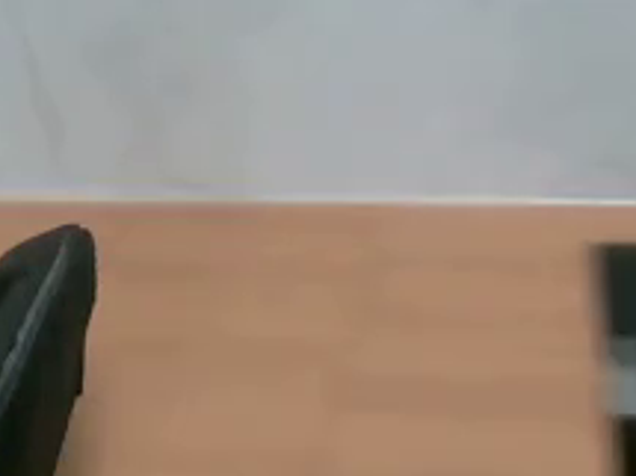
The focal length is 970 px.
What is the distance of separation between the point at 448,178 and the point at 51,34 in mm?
381

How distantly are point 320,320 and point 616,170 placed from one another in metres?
0.308

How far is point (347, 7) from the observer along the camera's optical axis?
820mm

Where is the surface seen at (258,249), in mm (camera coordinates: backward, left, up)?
(-870, 51, -12)

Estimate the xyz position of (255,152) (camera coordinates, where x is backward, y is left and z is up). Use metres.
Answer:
(-0.915, 0.056, 0.079)

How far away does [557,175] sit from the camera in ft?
2.853

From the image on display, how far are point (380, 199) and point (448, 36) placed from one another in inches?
6.91

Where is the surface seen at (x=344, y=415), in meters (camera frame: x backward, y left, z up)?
(-0.672, -0.020, -0.126)

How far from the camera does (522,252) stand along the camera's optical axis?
0.832 m

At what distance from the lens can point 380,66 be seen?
844mm

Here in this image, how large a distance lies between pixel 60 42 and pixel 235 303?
0.972 feet

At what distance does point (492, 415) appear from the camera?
25.81 inches

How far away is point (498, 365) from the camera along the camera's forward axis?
0.704 metres

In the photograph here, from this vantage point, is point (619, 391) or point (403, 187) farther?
point (403, 187)

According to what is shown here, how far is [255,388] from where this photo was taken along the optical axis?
2.313ft

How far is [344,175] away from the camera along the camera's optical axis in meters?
0.910

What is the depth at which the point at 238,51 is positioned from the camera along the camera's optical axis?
2.828 feet

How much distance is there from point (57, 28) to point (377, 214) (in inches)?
13.06

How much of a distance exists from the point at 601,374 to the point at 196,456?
0.959ft
